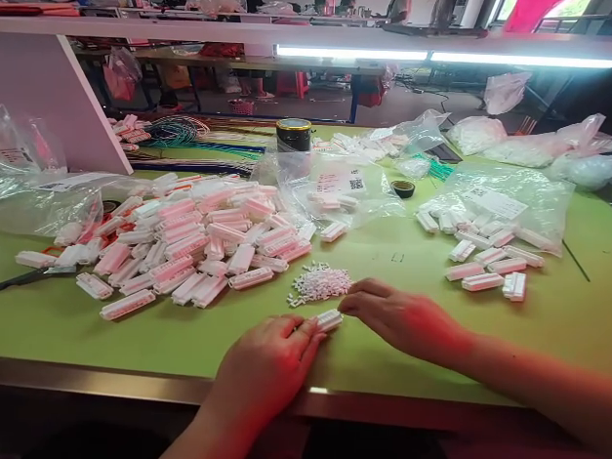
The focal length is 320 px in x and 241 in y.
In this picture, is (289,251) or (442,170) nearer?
(289,251)

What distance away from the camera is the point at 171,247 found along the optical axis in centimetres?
43.2

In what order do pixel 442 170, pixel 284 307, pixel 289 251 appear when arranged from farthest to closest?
pixel 442 170
pixel 289 251
pixel 284 307

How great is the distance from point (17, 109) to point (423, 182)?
0.794 meters

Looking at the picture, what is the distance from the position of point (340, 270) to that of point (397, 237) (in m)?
0.140

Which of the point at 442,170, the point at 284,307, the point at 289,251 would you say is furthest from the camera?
the point at 442,170

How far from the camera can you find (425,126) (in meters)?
0.682

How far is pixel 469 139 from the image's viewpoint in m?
0.806

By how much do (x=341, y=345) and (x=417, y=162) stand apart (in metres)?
0.541

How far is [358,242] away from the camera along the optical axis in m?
0.521

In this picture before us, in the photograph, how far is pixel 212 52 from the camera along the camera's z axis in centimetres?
211.8

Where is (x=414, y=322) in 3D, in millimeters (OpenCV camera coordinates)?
(101, 113, 302)

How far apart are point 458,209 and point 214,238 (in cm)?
40.4

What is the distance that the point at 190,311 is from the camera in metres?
0.408

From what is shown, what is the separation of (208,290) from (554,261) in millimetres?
508

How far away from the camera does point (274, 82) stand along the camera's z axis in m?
3.406

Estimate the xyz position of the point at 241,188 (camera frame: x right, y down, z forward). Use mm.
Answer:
(-101, -88, 500)

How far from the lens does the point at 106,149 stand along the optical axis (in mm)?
630

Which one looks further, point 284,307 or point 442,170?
point 442,170

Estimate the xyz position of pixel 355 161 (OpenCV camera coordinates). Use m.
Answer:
(0.117, -0.214, 0.726)

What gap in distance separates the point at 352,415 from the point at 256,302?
0.185 m

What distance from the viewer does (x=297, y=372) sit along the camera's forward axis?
0.307m
